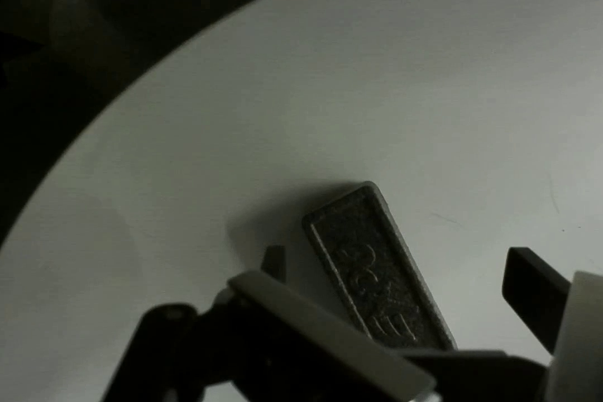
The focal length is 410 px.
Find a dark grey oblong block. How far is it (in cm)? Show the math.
Position in the image: (350, 228)
Opposite edges: (341, 299), (414, 263)
Size in pixels = sqrt((414 - 341)^2 + (299 - 263)^2) = 81 px
Real size ≈ 4.9 cm
Distance from the camera = focal length * real size / size in pixels = 410 * 4.9 / 81 = 24.8 cm
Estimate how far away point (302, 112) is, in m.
0.269
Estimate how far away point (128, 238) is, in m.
0.292
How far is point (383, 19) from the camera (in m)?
0.258
